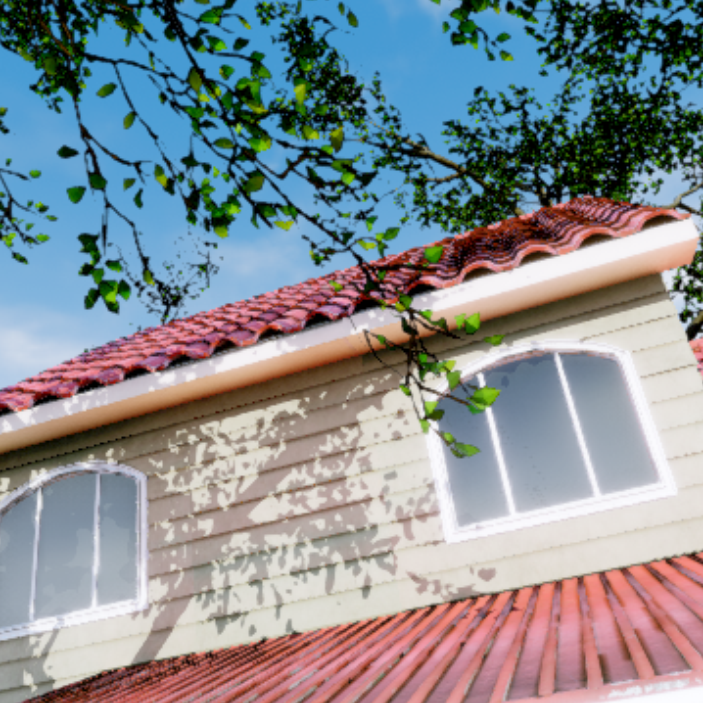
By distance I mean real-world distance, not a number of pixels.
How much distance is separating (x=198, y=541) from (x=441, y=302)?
3.34 m

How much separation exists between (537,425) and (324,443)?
6.82 ft

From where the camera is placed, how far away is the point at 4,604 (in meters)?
6.97

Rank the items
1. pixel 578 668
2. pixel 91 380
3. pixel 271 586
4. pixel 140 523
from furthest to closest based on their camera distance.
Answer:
pixel 91 380 → pixel 140 523 → pixel 271 586 → pixel 578 668

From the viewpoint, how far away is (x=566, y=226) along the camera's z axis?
6.58m

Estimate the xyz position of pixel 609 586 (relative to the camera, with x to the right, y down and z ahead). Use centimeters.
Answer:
(178, 161, 416)

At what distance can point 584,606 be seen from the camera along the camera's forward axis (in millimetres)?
3647

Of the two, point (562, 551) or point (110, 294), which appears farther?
point (562, 551)

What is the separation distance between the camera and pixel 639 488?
5.11 m

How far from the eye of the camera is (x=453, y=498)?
5667mm

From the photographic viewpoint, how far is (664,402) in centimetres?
524

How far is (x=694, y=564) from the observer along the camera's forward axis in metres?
4.31

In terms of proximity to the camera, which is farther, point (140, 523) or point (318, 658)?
point (140, 523)

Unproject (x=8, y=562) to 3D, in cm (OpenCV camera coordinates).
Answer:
(-361, 225, 713)

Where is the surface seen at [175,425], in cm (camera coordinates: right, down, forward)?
(-185, 79, 695)

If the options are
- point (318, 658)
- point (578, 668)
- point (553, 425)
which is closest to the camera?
point (578, 668)

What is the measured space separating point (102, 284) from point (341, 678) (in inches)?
110

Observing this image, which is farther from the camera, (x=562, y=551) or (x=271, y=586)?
(x=271, y=586)

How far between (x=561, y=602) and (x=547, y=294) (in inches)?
111

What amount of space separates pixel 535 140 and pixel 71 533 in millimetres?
17536

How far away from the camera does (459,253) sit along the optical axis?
8.20 meters

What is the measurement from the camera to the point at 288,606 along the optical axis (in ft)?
19.1

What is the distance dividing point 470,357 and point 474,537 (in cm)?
168
